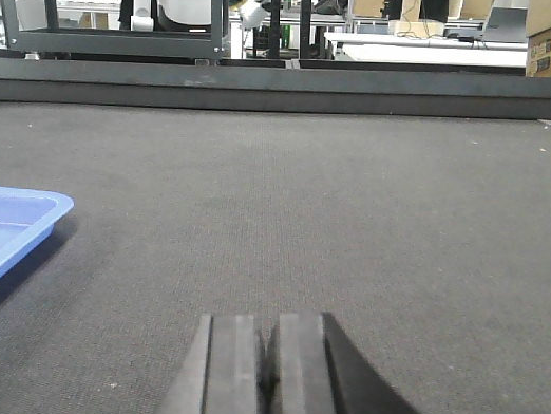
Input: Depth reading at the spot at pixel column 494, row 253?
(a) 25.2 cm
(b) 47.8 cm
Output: b
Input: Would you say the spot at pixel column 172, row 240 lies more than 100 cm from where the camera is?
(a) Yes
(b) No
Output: b
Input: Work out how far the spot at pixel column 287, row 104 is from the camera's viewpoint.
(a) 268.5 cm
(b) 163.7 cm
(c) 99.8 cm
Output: c
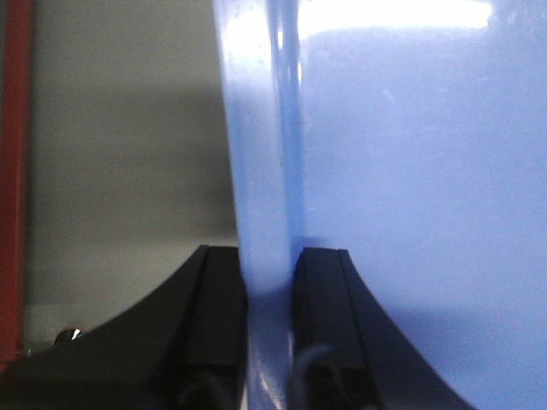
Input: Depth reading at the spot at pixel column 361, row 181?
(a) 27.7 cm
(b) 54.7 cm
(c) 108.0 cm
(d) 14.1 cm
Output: d
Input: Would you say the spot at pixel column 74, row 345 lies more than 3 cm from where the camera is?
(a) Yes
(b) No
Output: a
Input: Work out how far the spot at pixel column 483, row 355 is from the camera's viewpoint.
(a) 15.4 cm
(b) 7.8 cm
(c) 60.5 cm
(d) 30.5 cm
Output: a
